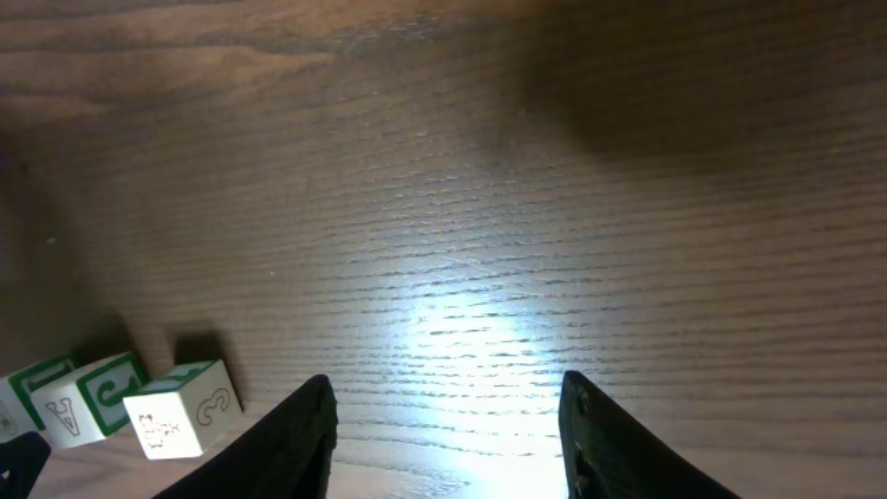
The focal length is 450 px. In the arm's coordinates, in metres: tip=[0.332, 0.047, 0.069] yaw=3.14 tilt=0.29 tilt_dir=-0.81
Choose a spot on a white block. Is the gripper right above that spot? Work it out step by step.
White block: at (42, 374)
Going straight down, the gripper lands at: (483, 293)
Error right in the picture ≈ -0.205 m
Error up in the picture ≈ -0.049 m
Picture right, in the arm's axes = (cos(yaw), sin(yaw)) = (cos(3.14), sin(3.14)) = (-1.000, 0.002)
Picture up, in the arm's axes = (-sin(yaw), cos(yaw)) = (-0.002, -1.000)
Move = error right * picture right + error up * picture up = -0.205 * (-1.000, 0.002) + (-0.049) * (-0.002, -1.000) = (0.205, 0.049) m
Goal = tip + move = (0.332, 0.047) + (0.205, 0.049) = (0.537, 0.096) m
Length of the move = sqrt(0.205^2 + 0.049^2) = 0.211 m
Lined up (within 0.02 m)? 0.211 >= 0.02, so no
